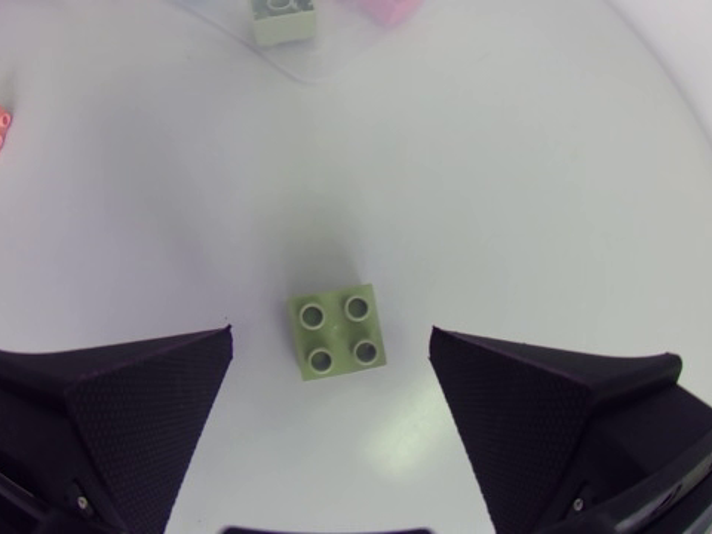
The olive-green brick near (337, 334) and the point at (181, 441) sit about 6.5 centimetres from each other.
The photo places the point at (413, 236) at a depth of 14.8 centimetres.
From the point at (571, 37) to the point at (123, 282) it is 36.3 centimetres.
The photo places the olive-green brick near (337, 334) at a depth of 11.8 centimetres.
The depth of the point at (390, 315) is 14.2 centimetres.
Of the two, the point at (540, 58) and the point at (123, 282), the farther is the point at (540, 58).
